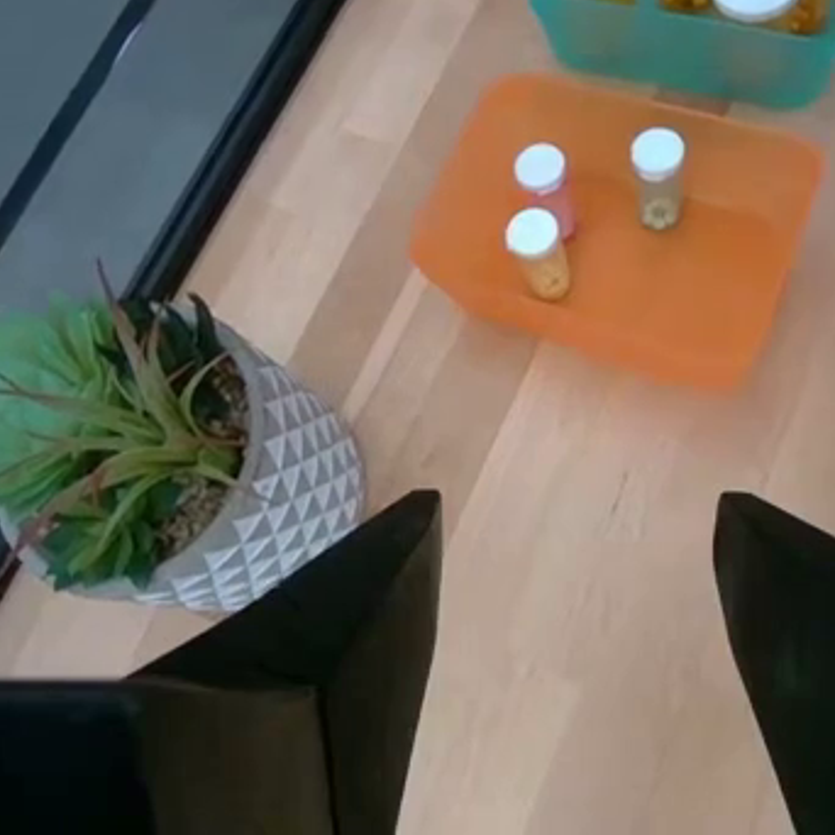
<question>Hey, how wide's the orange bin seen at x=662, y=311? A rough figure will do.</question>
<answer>around 13 cm</answer>
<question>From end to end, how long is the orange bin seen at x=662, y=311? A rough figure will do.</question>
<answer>around 19 cm</answer>
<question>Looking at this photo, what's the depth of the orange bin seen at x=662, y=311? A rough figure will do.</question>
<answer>around 44 cm</answer>
